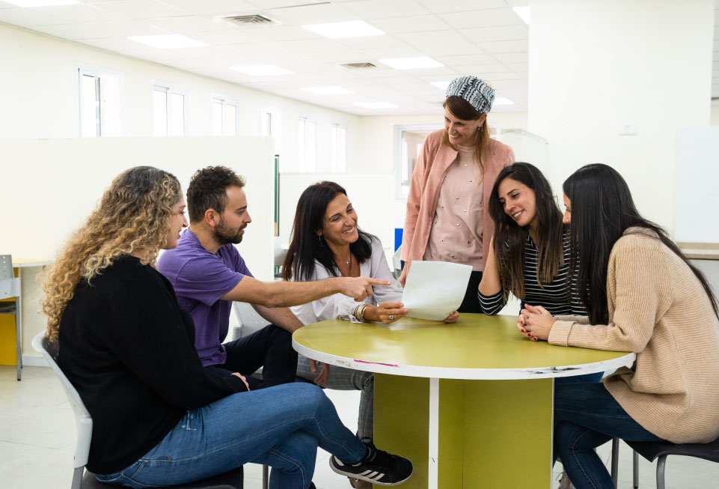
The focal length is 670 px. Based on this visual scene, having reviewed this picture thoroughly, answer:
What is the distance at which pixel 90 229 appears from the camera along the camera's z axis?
1.52 meters

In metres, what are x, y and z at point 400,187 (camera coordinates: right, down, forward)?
(0.88, -1.22, 14.42)

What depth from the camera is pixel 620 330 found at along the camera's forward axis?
1603mm

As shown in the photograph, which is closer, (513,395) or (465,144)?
(513,395)

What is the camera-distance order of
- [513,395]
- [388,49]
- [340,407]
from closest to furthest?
[513,395] < [340,407] < [388,49]

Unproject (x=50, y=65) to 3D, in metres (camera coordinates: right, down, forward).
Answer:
(-3.37, -1.95, 7.33)

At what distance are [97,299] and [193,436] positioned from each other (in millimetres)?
355

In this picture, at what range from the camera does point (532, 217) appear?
2.11 meters

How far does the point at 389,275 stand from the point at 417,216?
0.96 ft

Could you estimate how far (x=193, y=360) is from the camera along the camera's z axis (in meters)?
1.45

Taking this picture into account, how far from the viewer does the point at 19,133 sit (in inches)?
274

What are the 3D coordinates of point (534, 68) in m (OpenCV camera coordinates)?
(1.30, -1.31, 5.00)

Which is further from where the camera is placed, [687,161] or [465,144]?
[687,161]

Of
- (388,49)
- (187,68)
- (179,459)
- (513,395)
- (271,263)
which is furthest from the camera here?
(187,68)

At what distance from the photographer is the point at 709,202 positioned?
4406 mm

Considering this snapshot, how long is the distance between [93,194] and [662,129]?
13.1 ft

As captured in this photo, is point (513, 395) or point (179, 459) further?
point (513, 395)

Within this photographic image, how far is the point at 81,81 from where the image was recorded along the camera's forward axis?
25.7ft

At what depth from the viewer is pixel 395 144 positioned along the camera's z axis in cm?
1425

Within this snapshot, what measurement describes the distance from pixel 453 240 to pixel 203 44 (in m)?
6.07

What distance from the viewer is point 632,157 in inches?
189

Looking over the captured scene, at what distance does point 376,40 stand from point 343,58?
107cm

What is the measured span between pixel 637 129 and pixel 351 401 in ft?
9.28
